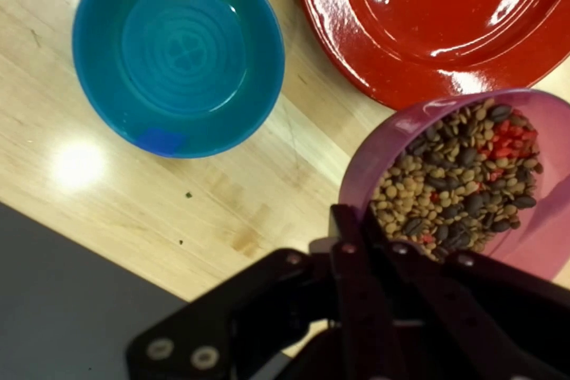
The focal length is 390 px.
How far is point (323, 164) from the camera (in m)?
0.334
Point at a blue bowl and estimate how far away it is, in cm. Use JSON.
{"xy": [180, 58], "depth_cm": 26.9}
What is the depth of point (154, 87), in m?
0.273
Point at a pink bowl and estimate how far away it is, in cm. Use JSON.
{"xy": [534, 247], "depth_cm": 20.1}
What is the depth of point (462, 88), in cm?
30.9
